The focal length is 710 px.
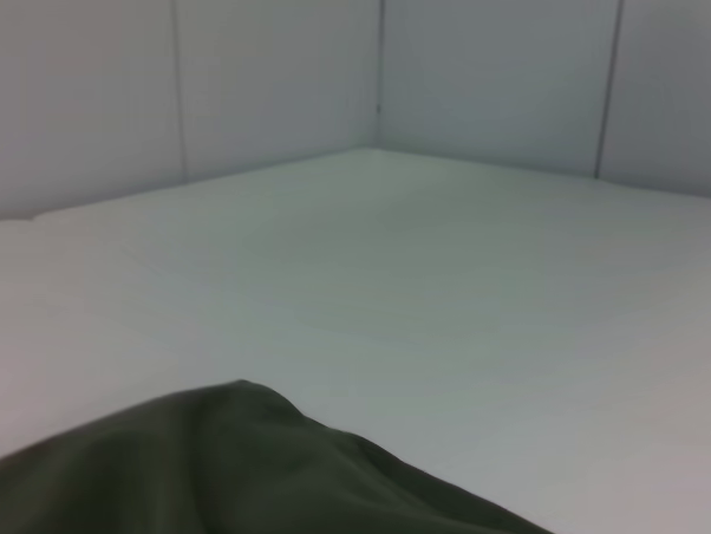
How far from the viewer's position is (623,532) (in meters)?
0.292

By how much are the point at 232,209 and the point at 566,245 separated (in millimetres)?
363

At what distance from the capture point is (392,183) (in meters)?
0.941

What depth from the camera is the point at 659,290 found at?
56.8 centimetres

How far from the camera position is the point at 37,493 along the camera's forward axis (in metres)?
0.304

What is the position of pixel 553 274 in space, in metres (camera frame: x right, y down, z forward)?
(0.165, 0.006, 0.600)

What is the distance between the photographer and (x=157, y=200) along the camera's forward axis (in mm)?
837

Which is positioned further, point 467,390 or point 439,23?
point 439,23

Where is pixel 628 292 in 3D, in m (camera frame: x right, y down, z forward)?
(0.213, 0.020, 0.561)

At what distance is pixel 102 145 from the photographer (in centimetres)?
83.9

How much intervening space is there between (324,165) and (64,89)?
0.383 meters

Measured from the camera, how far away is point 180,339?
1.530 ft

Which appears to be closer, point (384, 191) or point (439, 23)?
point (384, 191)

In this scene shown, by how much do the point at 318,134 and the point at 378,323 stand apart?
663mm

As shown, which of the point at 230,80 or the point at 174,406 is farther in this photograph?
the point at 230,80

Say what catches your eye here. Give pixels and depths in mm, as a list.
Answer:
- shirt (242, 476): 317 mm

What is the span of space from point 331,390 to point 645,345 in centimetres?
21.2

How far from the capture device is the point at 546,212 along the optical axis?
2.636 ft
